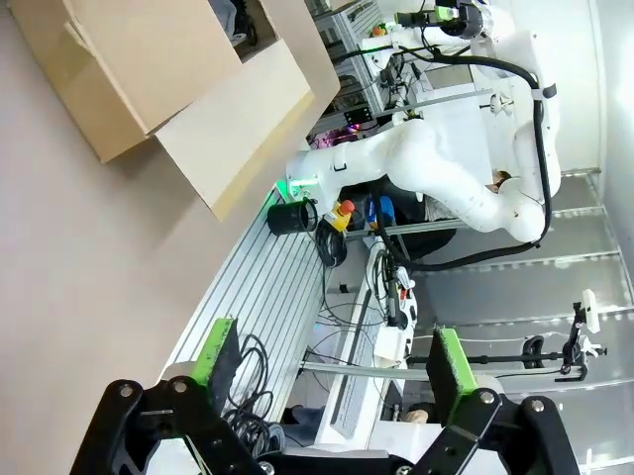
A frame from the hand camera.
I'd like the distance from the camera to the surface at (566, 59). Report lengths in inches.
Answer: I'd say 97 inches.
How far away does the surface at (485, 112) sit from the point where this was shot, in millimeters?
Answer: The surface at (485, 112) sits about 2893 millimeters away.
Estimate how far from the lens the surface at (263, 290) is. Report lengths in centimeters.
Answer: 84 centimeters from the camera.
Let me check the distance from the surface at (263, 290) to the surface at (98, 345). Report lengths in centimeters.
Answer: Looks like 51 centimeters.
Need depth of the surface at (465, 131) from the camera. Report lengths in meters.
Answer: It's 1.86 meters away.
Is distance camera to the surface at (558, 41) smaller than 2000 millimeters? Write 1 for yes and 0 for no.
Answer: 0
